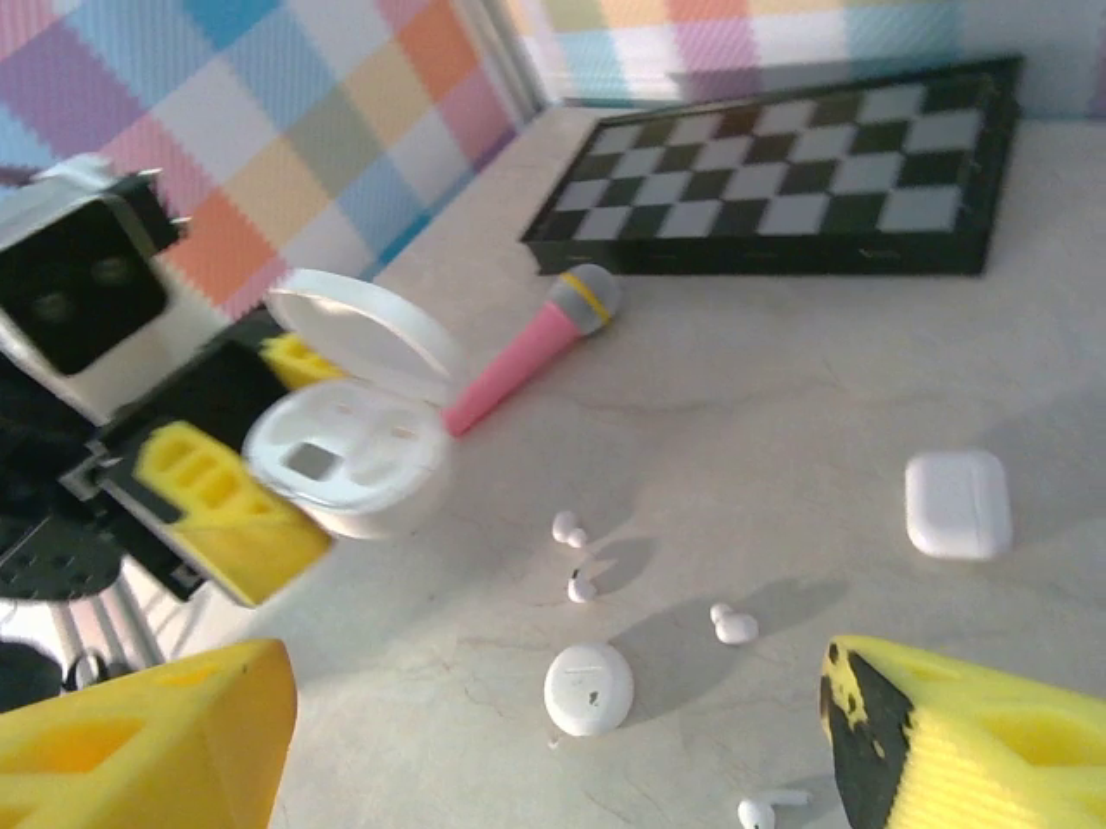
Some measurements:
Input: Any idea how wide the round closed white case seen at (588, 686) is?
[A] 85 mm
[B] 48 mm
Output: B
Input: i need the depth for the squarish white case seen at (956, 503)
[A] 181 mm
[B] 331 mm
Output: B
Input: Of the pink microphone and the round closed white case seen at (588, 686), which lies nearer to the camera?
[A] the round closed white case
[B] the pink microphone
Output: A
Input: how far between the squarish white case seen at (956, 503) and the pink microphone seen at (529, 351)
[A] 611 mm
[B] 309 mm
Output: B
